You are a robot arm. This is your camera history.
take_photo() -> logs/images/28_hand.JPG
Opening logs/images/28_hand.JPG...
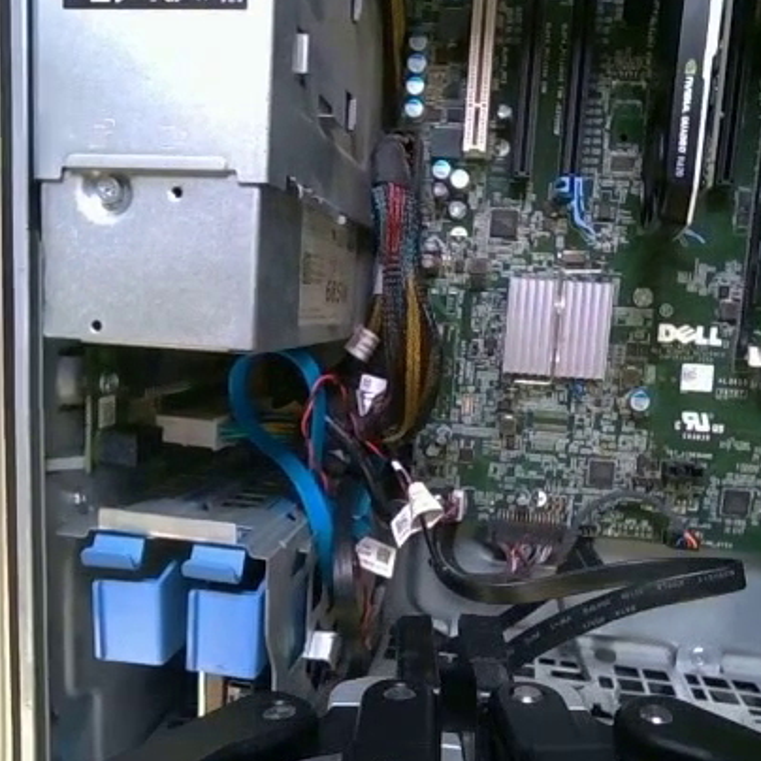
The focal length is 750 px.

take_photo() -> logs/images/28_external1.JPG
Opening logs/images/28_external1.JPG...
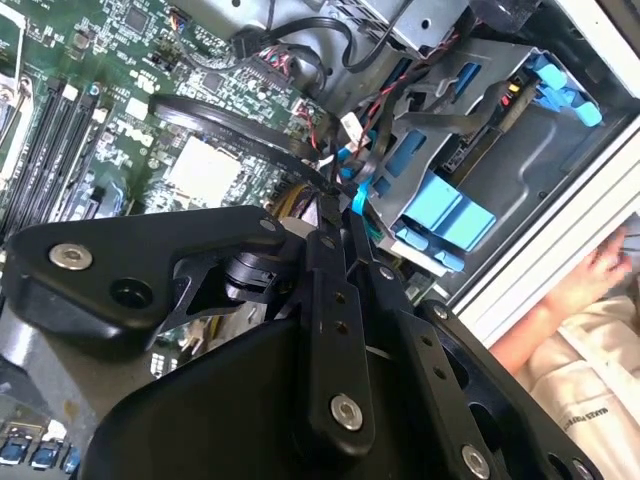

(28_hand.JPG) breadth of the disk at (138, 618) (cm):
3
